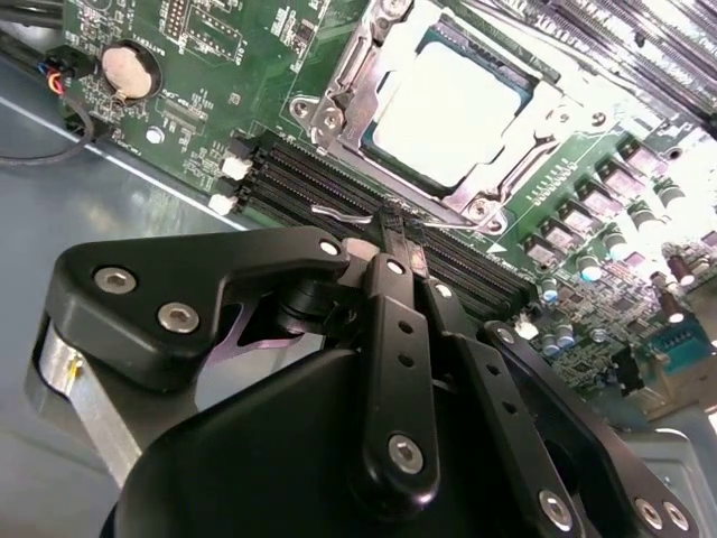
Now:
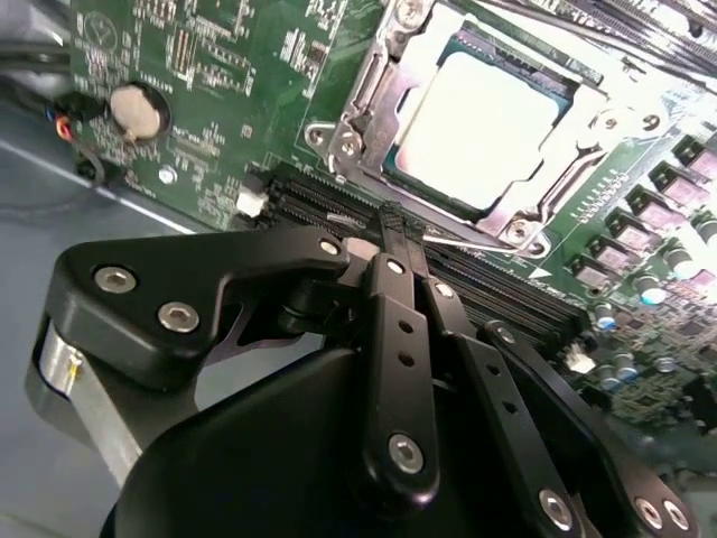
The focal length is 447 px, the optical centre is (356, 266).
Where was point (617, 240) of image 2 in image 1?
[564, 222]
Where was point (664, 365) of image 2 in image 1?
[598, 336]
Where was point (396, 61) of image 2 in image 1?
[378, 45]
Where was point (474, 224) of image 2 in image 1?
[440, 200]
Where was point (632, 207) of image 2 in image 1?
[578, 194]
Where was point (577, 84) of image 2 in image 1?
[538, 80]
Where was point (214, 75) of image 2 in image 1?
[206, 43]
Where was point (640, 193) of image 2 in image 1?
[586, 181]
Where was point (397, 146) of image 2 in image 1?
[375, 123]
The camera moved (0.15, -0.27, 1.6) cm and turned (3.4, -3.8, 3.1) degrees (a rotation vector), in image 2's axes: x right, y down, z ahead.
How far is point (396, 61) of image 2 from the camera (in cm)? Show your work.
Match in image 1: (378, 45)
Lens distortion: small
Corrected for the turn = (378, 45) rotated by (-3.4, 3.8, -3.1) degrees = (396, 75)
Parallax in y = 75 - 61 = 14 px
Pixels from centre = 75 - 266 = -191 px
Depth = (focal length * move down - pixels from centre * move ahead) / parallax = (447 * (-0.27) - (-191) * 1.6) / 14 = (-120.69 - (-305.6)) / 14 = 184.91 / 14 = 13.2 cm
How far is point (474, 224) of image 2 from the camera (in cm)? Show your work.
Match in image 1: (440, 200)
Lens distortion: small
Corrected for the turn = (440, 200) rotated by (-3.4, 3.8, -3.1) degrees = (467, 221)
Parallax in x = 467 - 474 = -7 px, too small to triangulate
Depth by eye ~ 16.6 cm
